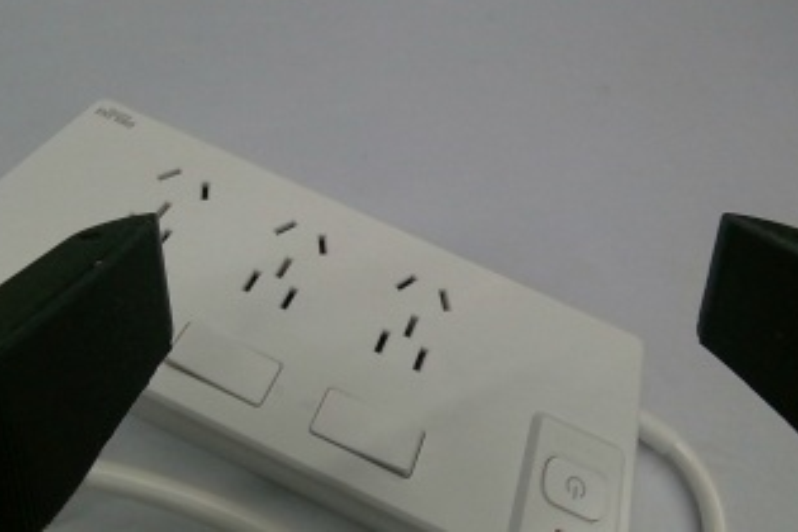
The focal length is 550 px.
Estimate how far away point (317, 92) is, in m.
0.263
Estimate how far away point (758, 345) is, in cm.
8.3
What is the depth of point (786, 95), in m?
0.367
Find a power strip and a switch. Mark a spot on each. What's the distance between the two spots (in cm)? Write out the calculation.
Power strip: pixel (381, 373), depth ≈ 16.1 cm
Switch: pixel (358, 424), depth ≈ 15.0 cm
Difference in the image plane ≈ 1.3 cm
Depth difference = 16.1 - 15.0 = 1.1 cm
Distance = √(difference in the image plane² + depth difference²) = √(1.3² + 1.1²) = 1.7 cm
